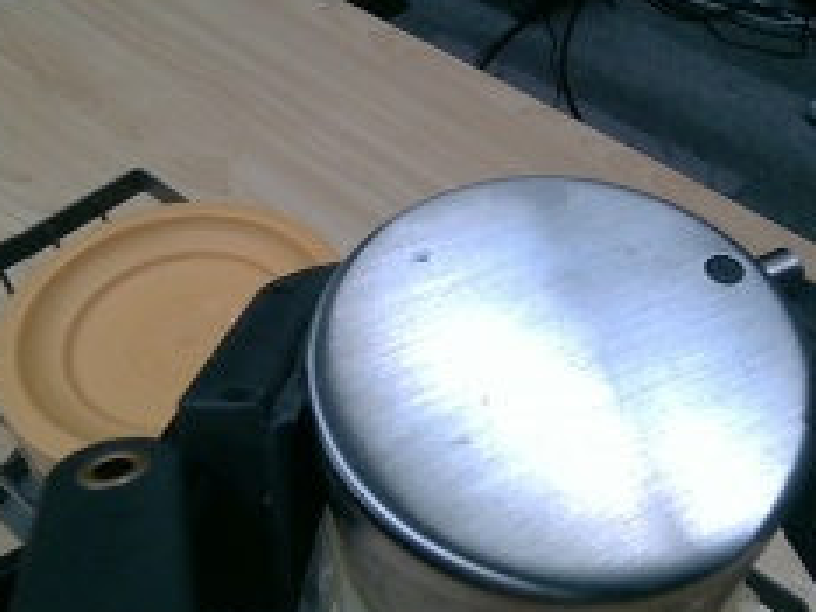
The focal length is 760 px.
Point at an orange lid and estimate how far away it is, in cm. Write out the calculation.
Location: (117, 319)
Opposite edges: (14, 433), (244, 207)
Size in the image = √((244 - 14)² + (433 - 207)²) = 322 px
Physical size ≈ 7.3 cm
Depth = focal length × physical size / size in the image = 760 × 7.3 / 322 = 17.2 cm
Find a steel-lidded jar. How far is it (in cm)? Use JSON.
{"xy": [562, 365], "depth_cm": 6.7}
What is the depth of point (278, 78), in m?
0.465
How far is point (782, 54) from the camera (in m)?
1.743
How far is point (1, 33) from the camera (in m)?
0.471
